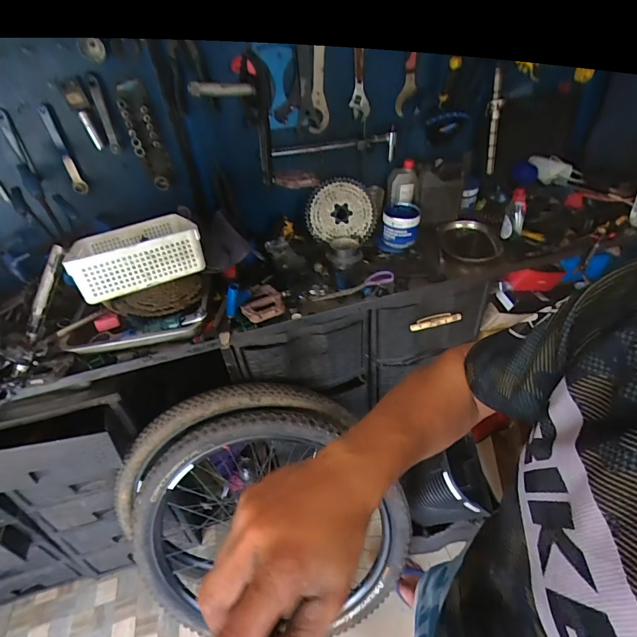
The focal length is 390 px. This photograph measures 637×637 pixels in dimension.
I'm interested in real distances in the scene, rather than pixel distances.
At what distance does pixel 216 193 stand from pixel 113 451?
0.714 meters

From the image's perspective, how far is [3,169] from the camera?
89.5 cm

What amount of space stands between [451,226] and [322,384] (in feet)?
1.971

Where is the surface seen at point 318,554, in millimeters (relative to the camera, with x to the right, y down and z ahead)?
(0, 146, 240)

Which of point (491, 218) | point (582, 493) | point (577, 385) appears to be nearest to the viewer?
point (582, 493)

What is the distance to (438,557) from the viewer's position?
1268 millimetres

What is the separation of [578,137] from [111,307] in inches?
53.98

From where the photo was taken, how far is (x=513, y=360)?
0.332m

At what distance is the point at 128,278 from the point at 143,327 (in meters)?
0.130

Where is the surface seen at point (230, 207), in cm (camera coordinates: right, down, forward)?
(-25.4, -32.0, 112.1)

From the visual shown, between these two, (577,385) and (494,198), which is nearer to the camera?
(577,385)

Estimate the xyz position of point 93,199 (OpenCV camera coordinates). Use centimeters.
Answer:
(-55.6, -29.4, 96.4)

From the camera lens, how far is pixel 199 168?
3.422 ft

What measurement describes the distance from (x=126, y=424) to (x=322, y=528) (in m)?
0.857

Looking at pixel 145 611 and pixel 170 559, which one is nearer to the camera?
pixel 170 559

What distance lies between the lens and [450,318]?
40.04 inches

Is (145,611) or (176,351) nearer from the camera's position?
(176,351)

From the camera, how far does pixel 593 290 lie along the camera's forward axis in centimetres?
26.1

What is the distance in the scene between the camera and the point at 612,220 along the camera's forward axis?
1.023 metres

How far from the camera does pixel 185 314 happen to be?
826 millimetres

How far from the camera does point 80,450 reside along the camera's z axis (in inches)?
34.49

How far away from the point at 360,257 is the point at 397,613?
3.469 feet

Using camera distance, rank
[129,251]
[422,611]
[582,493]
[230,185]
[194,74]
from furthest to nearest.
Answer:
[230,185]
[194,74]
[129,251]
[422,611]
[582,493]
